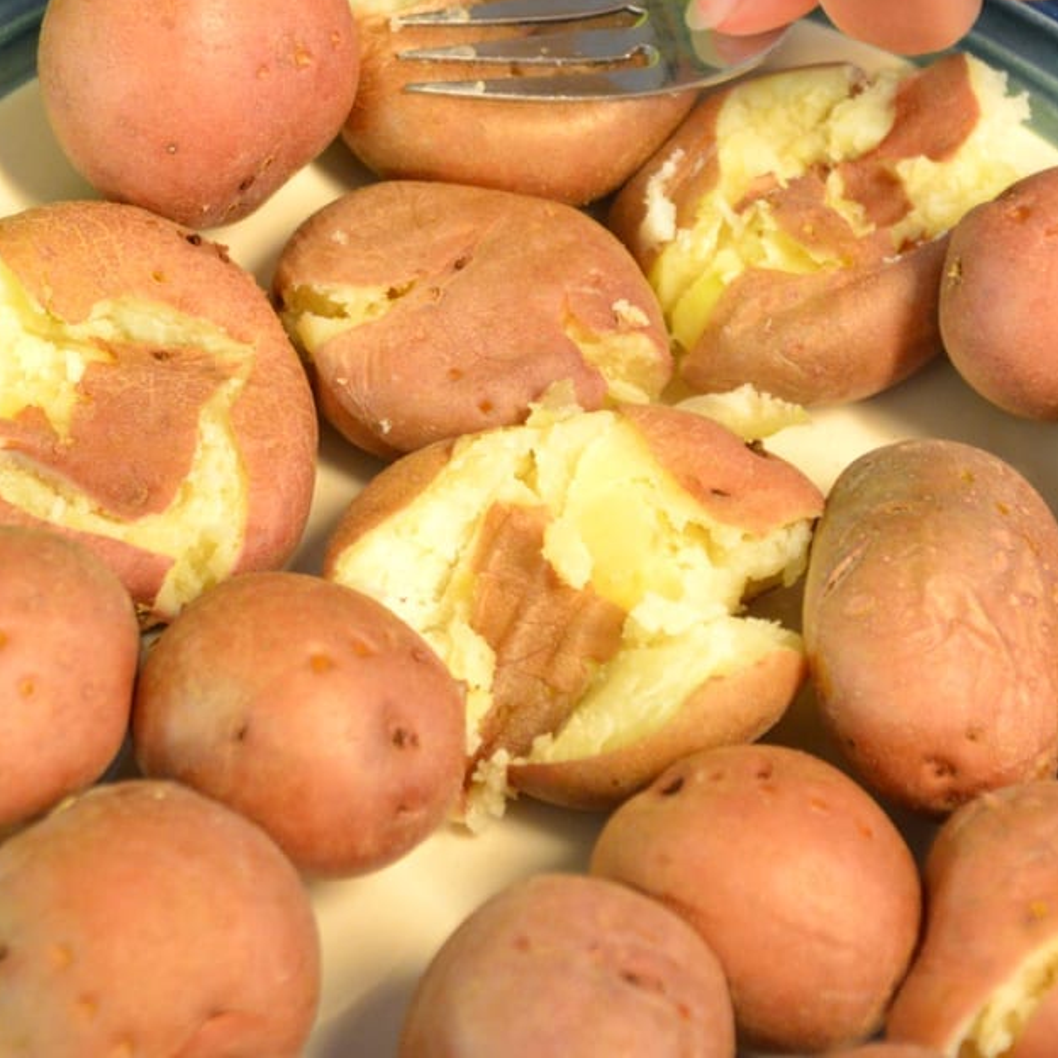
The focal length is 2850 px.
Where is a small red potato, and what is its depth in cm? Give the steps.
Location: (589, 592)
Opposite edges: (328, 551), (799, 640)
Span in the image = √((799 − 328)² + (640 − 551)²) = 479 px
Real span ≈ 6.8 cm
Distance = focal length × real span / span in the image = 2850 × 6.8 / 479 = 40.5 cm
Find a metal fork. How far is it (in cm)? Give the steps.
Location: (607, 0)
Opposite edges: (400, 51), (784, 27)
Span in the image = √((784 − 400)² + (51 − 27)²) = 385 px
Real span ≈ 6.1 cm
Distance = focal length × real span / span in the image = 2850 × 6.1 / 385 = 45.2 cm
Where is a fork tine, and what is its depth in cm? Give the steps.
Location: (553, 85)
Opposite edges: (407, 89), (685, 85)
Span in the image = √((685 − 407)² + (89 − 85)²) = 278 px
Real span ≈ 4.3 cm
Distance = focal length × real span / span in the image = 2850 × 4.3 / 278 = 44.1 cm
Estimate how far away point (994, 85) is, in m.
0.457
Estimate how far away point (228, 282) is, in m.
0.420
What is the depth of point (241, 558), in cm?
39.7
